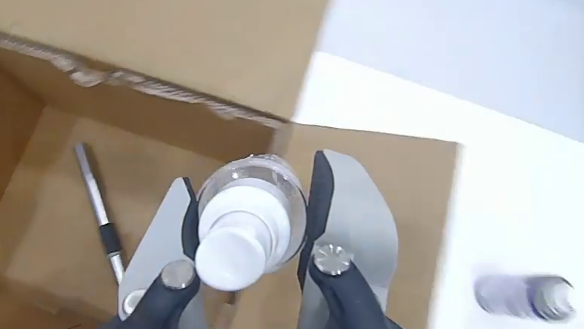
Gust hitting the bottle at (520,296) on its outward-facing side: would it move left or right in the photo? left
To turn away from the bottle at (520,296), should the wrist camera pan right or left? left
